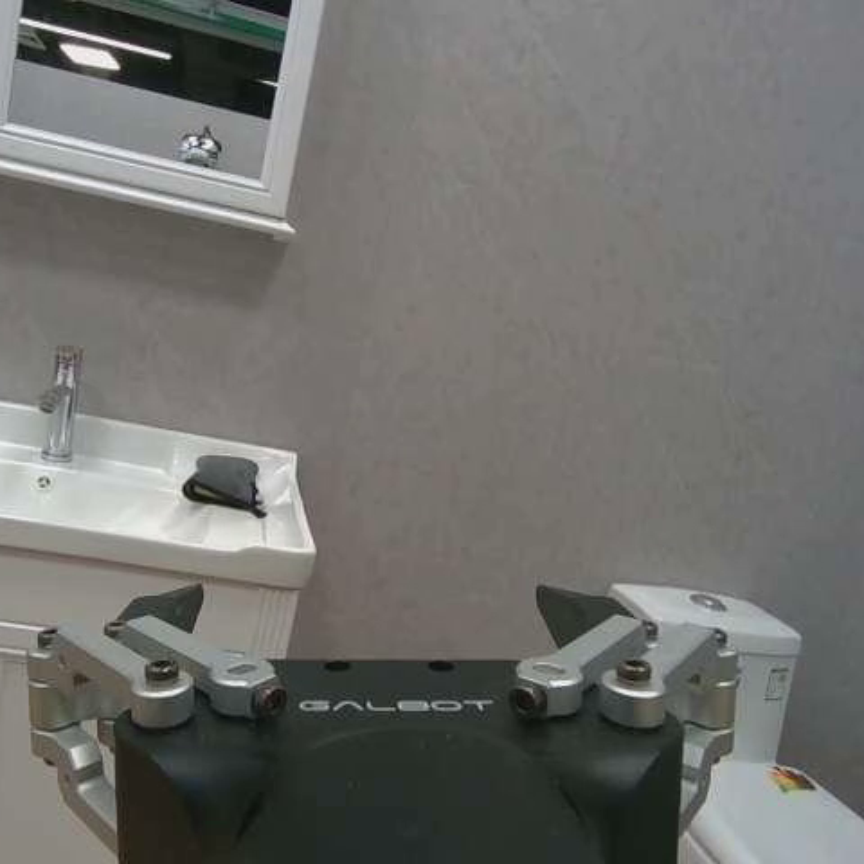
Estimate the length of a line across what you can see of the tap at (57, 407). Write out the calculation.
Physical span ≈ 18.9 cm
Edge pixels: (52, 461), (64, 347)
Span in pixels = √((64 − 52)² + (461 − 347)²) = 115 px
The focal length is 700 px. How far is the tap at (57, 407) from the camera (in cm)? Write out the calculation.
Distance from the camera = focal length × physical span ÷ span in pixels = 700 × 18.9 ÷ 115 = 115.0 cm
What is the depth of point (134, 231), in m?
1.16
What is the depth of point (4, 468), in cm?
109.1
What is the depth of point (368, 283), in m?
1.22
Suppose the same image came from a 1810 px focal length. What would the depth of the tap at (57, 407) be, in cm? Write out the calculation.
Distance from the camera = focal length × physical span ÷ span in pixels = 1810 × 18.9 ÷ 115 = 297.5 cm
